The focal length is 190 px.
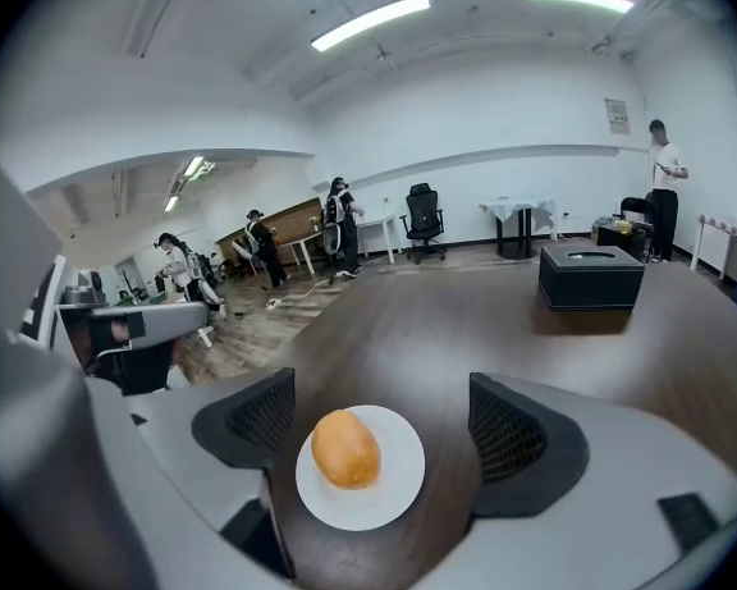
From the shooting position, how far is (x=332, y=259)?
449.9 cm

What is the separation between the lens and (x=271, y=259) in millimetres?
3801

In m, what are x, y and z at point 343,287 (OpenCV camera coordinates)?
(-0.386, -0.117, 2.996)

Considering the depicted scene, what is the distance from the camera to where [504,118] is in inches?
72.44

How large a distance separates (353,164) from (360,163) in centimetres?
13.9

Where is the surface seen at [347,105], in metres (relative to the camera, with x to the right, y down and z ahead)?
(-0.435, -3.409, 2.615)

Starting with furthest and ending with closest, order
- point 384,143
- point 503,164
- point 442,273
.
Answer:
1. point 384,143
2. point 503,164
3. point 442,273

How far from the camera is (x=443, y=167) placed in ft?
8.81

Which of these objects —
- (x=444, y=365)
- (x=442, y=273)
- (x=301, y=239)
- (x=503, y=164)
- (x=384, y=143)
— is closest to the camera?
(x=444, y=365)

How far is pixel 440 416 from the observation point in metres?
0.23

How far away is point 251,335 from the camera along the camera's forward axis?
7.885ft

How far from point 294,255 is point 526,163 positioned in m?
5.45

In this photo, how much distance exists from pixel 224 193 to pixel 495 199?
7.39 meters

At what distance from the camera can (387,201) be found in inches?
132.09

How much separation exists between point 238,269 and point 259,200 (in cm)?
297.2

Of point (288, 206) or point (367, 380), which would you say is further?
point (288, 206)

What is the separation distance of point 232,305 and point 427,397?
4.60 meters

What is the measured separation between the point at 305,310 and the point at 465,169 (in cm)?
329.9

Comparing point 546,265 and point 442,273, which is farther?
point 442,273

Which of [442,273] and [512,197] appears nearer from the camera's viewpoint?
[442,273]

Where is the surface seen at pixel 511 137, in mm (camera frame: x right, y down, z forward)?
(2145, -2356, 1964)

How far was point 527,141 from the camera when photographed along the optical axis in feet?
6.16

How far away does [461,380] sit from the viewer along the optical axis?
0.893 ft
